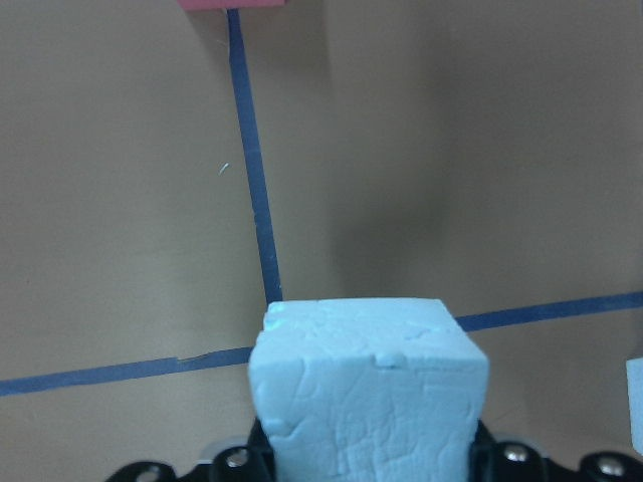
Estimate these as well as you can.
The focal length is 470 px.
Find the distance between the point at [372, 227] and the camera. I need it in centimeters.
about 27.8 centimeters
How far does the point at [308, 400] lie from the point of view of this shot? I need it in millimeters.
about 122 millimeters
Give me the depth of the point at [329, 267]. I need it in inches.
about 11.0 inches
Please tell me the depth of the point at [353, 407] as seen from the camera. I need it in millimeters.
about 122 millimeters
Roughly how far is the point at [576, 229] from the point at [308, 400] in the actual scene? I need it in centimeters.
about 22.6 centimeters
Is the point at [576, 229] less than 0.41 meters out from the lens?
yep
